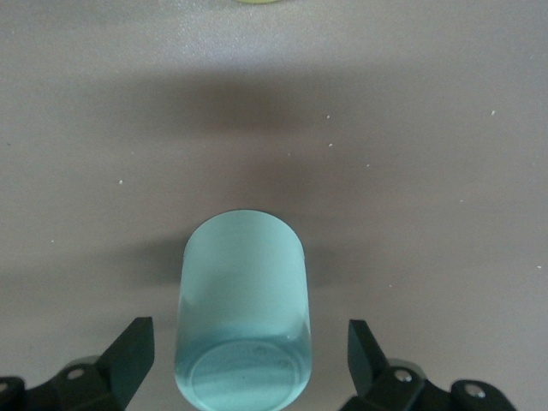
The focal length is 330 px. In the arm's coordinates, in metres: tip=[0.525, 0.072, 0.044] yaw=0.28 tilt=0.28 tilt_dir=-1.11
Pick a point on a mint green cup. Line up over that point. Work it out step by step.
Mint green cup: at (244, 353)
Spot straight below the gripper: (254, 327)
Gap right in the picture: about -0.003 m
Gap up in the picture: about 0.020 m, ignoring height (the point only appears below the landing spot because of the viewpoint)
Picture right, in the arm's axes = (cos(yaw), sin(yaw)) = (cos(0.28), sin(0.28)) = (0.961, 0.276)
Picture up, in the arm's axes = (-sin(yaw), cos(yaw)) = (-0.276, 0.961)
Move = gap right * picture right + gap up * picture up = -0.003 * (0.961, 0.276) + 0.020 * (-0.276, 0.961) = (-0.008, 0.018) m
Target = tip + move = (0.525, 0.072) + (-0.008, 0.018) = (0.517, 0.090) m
Length of the move = sqrt((-0.008)^2 + 0.018^2) = 0.01970 m
Lined up before moving (within 0.02 m)? 0.01970 < 0.02, so yes
